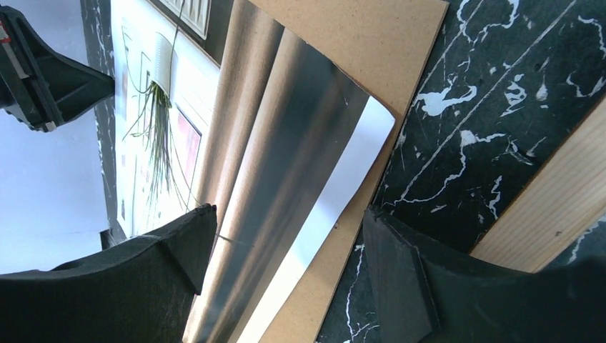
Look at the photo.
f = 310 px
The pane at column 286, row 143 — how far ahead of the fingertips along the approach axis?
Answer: ~4.5 centimeters
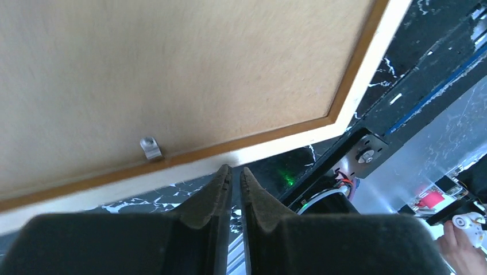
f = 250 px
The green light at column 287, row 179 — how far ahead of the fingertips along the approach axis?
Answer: ~4.3 centimeters
